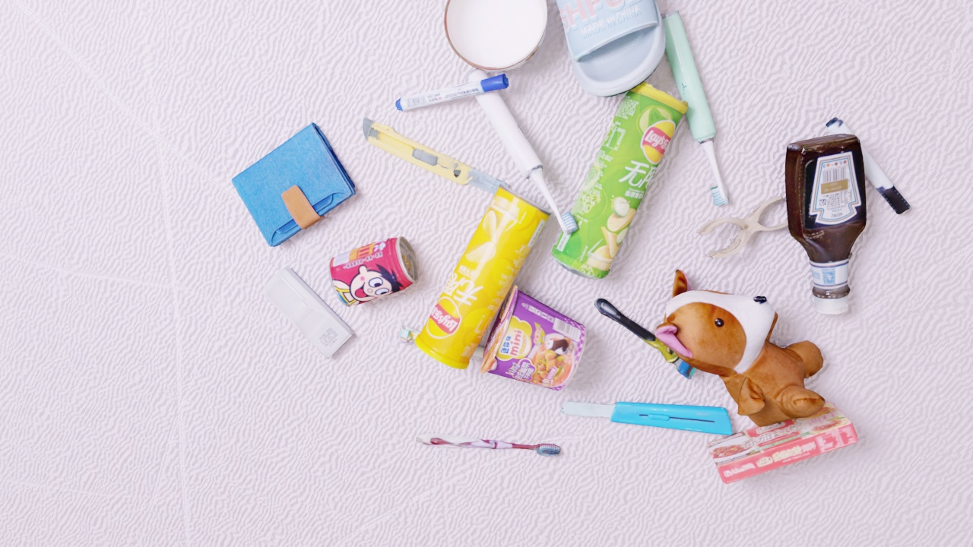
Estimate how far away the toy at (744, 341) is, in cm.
77.1
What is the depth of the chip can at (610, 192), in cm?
78.6
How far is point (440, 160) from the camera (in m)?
0.834
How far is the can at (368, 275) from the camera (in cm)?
84.8
